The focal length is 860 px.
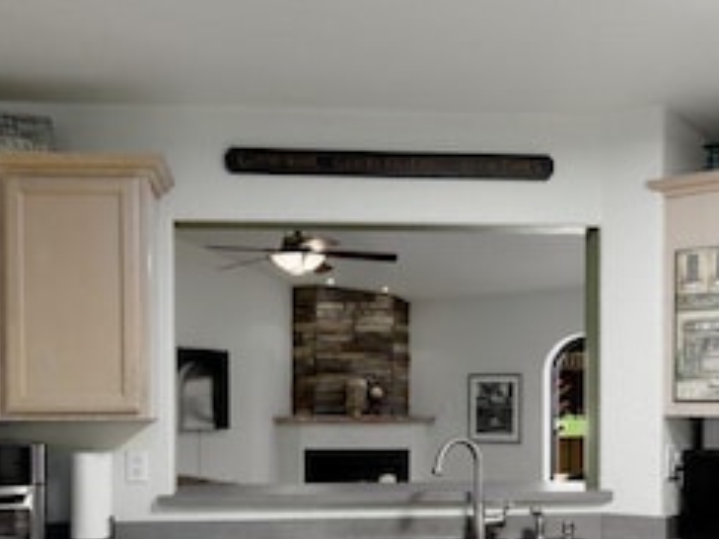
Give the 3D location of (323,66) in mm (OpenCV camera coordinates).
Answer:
(-118, -613, 2818)

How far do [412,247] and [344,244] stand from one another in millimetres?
253

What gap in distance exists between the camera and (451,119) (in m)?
3.22

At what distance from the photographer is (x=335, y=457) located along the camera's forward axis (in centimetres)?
300

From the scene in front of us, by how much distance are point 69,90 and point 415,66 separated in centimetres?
113

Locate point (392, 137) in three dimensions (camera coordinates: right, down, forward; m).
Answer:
(0.11, -0.45, 3.18)

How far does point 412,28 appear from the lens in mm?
2573

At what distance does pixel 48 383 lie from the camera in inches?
101

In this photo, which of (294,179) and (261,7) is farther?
(294,179)

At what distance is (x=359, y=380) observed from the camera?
313cm

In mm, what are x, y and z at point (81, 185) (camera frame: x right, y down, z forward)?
(-856, -247, 2663)

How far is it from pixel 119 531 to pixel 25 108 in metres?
1.48

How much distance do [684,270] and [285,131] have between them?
1473 millimetres

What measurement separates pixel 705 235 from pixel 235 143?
1650mm

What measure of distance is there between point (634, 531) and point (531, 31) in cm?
170

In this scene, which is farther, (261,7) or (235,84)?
(235,84)

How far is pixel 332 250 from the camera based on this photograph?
3.14 metres

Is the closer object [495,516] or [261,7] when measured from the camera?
[261,7]

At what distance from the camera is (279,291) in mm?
3140

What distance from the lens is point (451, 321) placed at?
3.24 m

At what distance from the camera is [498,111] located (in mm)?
3216
